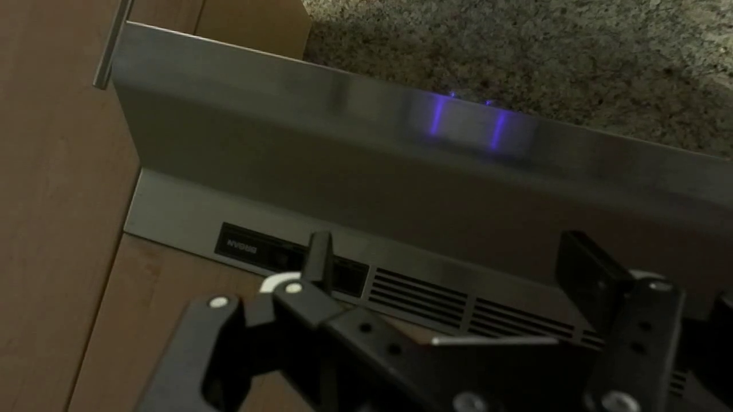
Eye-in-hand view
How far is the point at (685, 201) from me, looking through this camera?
224 mm, roughly.

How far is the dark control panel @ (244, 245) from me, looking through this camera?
391 mm, roughly.

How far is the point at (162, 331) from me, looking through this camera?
398 mm, roughly.

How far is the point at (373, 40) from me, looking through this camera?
706 mm, roughly.

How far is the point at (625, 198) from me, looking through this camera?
229 mm, roughly.

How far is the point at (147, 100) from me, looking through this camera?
279 mm, roughly.

